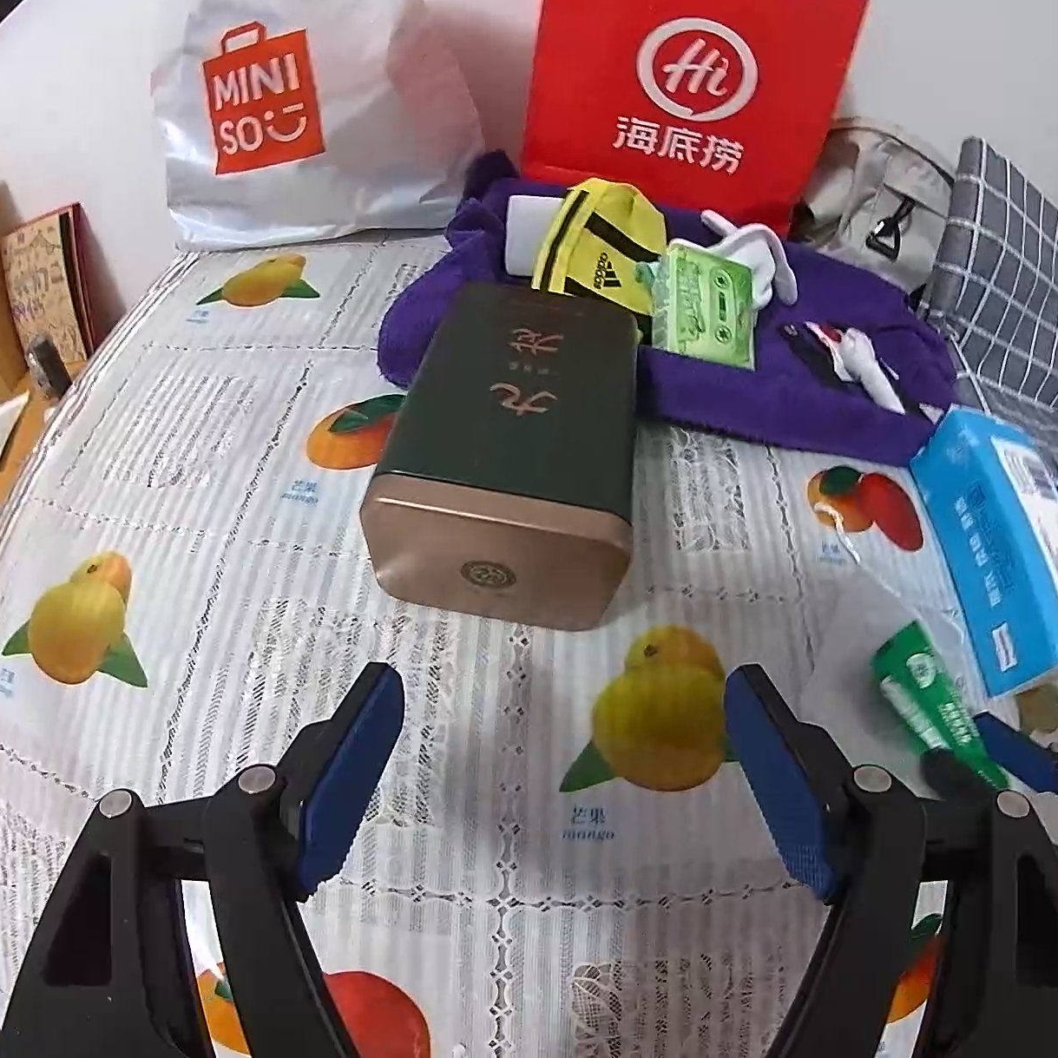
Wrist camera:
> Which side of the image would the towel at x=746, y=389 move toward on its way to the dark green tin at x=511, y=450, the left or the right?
left
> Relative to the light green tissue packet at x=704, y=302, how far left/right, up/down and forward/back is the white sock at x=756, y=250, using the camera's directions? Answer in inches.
right 2.0 inches / up 2.5 inches / forward 1.6 inches
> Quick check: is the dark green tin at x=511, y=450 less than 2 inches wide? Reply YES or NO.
NO
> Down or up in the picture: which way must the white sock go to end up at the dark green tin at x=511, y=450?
down
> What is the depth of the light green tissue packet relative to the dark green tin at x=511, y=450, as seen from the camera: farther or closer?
farther
